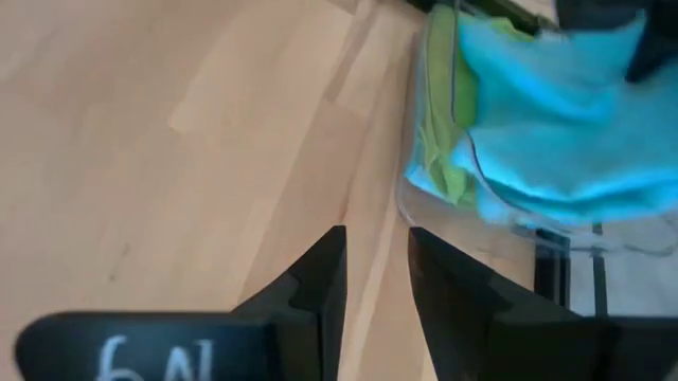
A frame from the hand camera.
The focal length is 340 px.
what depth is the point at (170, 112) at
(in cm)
approx. 24.3 cm
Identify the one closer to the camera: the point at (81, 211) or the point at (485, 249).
the point at (81, 211)
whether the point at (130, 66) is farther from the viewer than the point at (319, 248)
yes
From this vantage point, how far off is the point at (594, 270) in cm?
approx. 32.0 cm
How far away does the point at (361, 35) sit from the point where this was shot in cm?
approx. 33.0 cm
